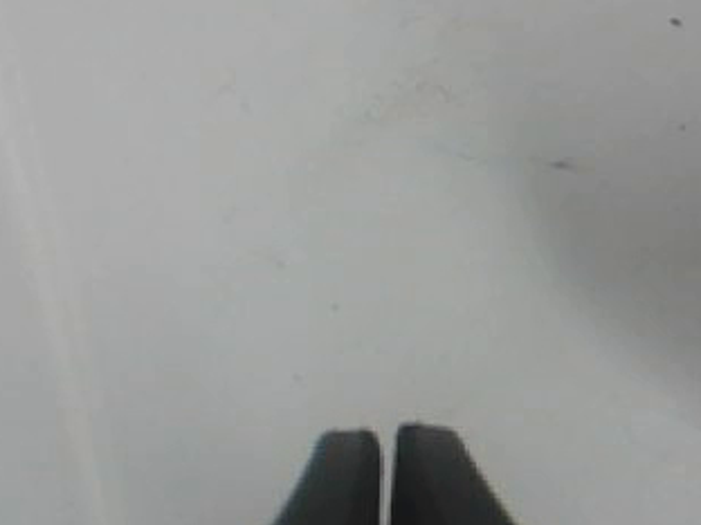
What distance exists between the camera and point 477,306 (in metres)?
0.184

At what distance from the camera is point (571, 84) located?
171 mm

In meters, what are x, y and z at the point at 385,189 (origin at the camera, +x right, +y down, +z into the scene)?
(0.006, -0.012, 0.190)

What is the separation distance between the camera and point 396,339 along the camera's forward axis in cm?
19.2

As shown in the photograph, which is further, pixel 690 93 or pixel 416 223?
pixel 416 223

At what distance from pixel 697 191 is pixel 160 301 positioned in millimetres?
104

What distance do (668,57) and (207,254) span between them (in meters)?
0.092

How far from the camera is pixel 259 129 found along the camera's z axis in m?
0.201

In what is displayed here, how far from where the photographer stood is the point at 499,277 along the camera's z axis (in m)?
0.181

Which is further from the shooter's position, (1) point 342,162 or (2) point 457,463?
(1) point 342,162

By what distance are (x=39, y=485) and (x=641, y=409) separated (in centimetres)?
12.9

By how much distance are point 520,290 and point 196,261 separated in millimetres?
65

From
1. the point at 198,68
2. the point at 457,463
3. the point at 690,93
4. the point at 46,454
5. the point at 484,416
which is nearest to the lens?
the point at 457,463

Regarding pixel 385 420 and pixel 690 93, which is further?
pixel 385 420

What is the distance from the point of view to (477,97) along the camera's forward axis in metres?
0.179

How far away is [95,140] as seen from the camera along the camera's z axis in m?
0.220

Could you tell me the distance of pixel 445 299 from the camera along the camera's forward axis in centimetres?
18.7

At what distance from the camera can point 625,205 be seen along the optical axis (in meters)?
0.169

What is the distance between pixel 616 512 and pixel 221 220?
0.086 metres

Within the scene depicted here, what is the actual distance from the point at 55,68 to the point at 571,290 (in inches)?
4.45

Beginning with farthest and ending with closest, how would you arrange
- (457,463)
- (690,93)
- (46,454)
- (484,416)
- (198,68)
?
(46,454) → (198,68) → (484,416) → (690,93) → (457,463)

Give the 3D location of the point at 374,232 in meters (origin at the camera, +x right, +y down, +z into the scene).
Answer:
(0.004, -0.005, 0.192)

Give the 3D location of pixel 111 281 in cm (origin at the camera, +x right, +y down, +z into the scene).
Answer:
(-4.7, 0.4, 22.2)
